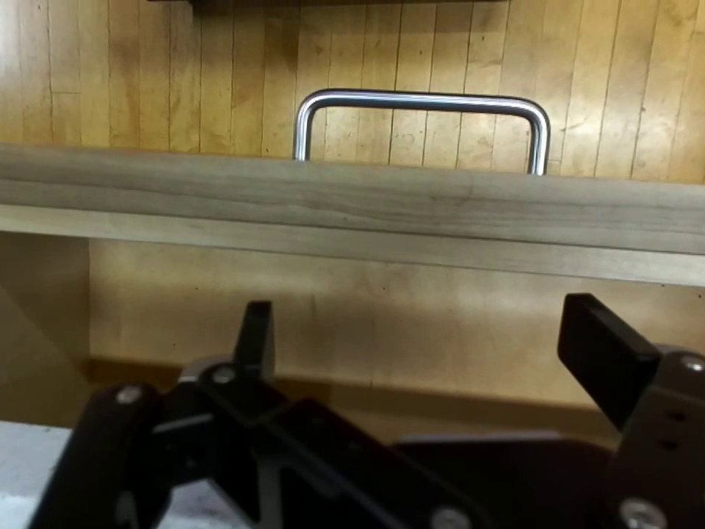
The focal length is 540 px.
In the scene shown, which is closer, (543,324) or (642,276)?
(642,276)

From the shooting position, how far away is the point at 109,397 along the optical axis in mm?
104

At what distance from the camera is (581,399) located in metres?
0.285

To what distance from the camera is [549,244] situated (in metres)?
0.170

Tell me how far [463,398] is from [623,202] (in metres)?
0.156

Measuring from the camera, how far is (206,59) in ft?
3.083

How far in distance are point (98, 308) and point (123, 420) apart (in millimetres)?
219

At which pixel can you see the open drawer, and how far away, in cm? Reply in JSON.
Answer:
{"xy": [371, 205], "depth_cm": 16.7}

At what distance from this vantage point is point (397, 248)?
0.580ft

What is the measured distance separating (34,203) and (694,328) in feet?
0.974

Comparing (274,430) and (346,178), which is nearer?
(274,430)

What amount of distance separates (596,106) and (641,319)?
0.753 m

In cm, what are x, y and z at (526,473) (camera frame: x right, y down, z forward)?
(2.8, 3.4, 8.9)

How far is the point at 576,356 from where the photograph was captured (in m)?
0.157

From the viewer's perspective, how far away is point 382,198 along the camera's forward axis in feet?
0.544

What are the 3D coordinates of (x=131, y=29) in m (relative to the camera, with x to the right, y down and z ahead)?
(-0.400, -0.425, 0.937)

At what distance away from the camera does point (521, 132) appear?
3.062 feet

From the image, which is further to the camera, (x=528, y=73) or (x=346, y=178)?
(x=528, y=73)
